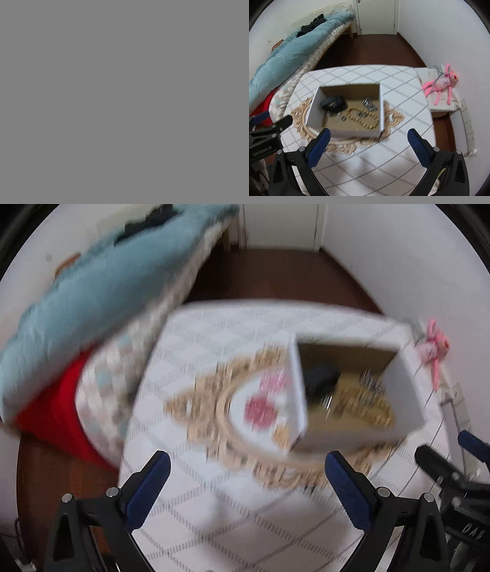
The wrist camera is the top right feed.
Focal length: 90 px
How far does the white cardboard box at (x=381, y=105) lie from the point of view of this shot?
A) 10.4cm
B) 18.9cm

B

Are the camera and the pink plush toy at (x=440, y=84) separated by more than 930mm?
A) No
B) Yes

A

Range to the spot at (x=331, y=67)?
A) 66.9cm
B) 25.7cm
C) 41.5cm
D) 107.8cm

D

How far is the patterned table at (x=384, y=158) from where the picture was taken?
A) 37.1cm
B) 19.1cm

B

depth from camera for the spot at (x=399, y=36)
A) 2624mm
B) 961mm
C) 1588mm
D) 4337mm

C

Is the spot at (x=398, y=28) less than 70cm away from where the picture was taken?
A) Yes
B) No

B

